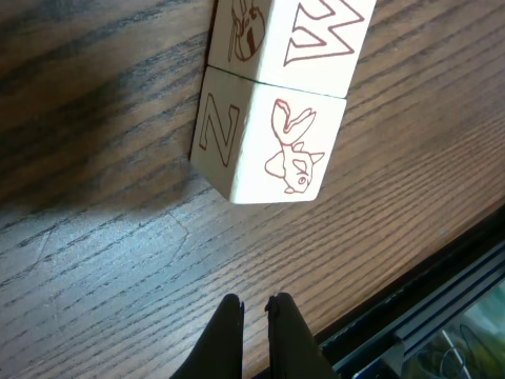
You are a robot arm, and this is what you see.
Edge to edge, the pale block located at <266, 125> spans 1.5 inches.
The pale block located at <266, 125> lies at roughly 3.2 inches from the camera.
